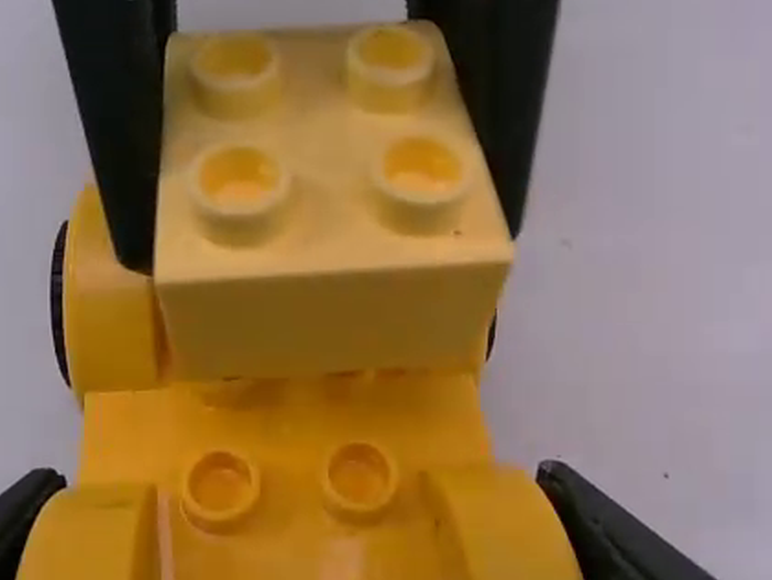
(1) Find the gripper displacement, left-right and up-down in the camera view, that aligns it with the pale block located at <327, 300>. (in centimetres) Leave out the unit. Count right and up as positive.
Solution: (0, 4)
